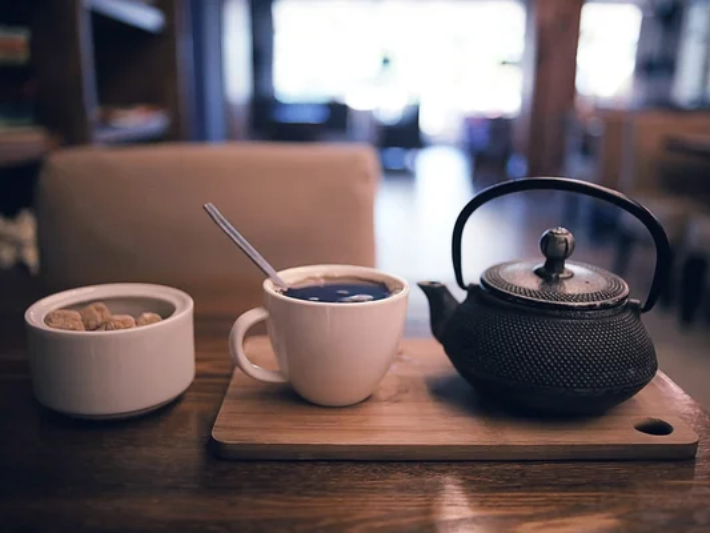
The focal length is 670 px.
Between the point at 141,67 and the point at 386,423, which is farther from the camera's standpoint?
the point at 141,67

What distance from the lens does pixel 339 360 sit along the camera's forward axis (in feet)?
1.80

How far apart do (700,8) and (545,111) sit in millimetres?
2731

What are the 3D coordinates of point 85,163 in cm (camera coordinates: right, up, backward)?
(-50, 19, -124)

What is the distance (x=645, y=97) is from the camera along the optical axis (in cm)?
812

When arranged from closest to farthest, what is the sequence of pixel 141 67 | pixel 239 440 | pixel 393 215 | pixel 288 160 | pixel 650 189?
pixel 239 440 → pixel 288 160 → pixel 141 67 → pixel 650 189 → pixel 393 215

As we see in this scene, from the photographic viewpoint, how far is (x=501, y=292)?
0.57m

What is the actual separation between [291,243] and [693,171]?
2.85 m

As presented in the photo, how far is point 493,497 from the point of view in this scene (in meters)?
0.47

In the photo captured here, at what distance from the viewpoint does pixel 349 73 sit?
9.71m

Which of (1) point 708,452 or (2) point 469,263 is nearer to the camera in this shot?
(1) point 708,452

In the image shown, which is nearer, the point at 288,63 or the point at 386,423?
the point at 386,423

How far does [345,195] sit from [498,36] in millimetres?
9442

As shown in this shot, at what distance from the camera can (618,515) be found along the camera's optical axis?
45 cm

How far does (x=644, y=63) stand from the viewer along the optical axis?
26.8 ft

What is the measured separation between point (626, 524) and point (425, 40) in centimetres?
999

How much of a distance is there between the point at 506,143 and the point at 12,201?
19.2 ft

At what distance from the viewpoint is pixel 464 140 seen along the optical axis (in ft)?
30.6

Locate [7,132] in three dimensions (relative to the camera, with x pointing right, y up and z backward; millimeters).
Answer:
(-753, 290, -1461)

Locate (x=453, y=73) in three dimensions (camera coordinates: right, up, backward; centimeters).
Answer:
(149, 291, -1007)

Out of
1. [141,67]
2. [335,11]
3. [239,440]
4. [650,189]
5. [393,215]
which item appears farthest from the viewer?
[335,11]

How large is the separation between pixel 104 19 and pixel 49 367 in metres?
1.82

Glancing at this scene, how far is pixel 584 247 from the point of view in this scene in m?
4.33
